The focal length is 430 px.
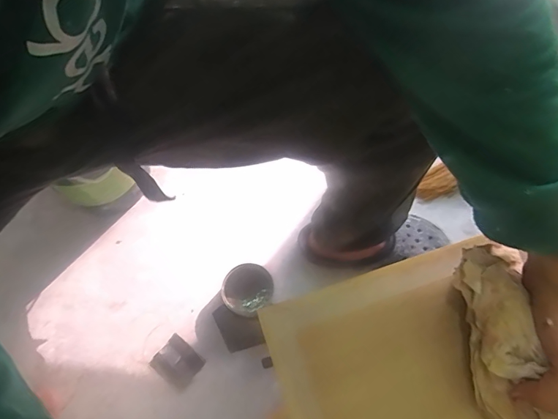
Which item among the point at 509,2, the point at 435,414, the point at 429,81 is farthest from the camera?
the point at 435,414

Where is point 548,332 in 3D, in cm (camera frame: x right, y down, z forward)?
(18.9, 8.6, 30.1)

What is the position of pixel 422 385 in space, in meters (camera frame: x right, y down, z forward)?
(0.120, 0.147, 0.361)

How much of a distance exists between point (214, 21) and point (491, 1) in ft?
0.793

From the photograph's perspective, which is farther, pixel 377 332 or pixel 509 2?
pixel 377 332

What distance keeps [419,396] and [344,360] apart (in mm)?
67

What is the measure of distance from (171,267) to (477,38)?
2.026 ft

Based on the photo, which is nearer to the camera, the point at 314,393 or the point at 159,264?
the point at 314,393

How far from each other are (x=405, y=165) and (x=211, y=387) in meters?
0.483

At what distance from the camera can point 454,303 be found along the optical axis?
0.377 meters

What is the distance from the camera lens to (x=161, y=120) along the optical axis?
0.435m

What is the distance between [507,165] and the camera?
296 millimetres

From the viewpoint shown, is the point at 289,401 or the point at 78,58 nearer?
the point at 78,58

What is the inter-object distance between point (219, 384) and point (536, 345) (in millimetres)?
507

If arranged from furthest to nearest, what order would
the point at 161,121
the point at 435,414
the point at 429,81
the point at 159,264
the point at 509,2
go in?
the point at 159,264 → the point at 161,121 → the point at 435,414 → the point at 429,81 → the point at 509,2

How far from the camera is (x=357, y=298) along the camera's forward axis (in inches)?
15.27

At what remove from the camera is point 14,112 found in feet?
1.129

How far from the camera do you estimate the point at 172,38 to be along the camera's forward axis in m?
0.418

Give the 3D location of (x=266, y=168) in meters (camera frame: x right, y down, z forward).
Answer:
(-0.022, -0.073, 0.755)

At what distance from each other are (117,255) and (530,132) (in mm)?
679

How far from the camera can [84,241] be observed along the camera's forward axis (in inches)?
30.88

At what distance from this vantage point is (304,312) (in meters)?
0.383

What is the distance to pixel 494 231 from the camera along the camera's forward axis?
13.33 inches
